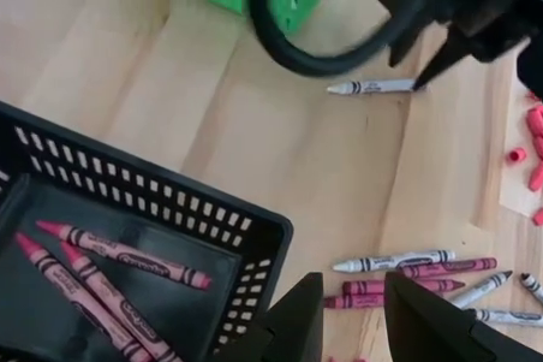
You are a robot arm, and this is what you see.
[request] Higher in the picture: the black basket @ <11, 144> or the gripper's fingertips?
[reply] The black basket @ <11, 144> is higher in the picture.
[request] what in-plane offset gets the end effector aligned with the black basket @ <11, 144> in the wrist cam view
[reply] It needs 15.8 centimetres left and 2.4 centimetres up.
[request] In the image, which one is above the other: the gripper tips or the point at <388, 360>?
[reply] The gripper tips appear above the point at <388, 360> in the image.
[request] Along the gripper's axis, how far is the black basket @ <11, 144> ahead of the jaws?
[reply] About 8.8 centimetres.
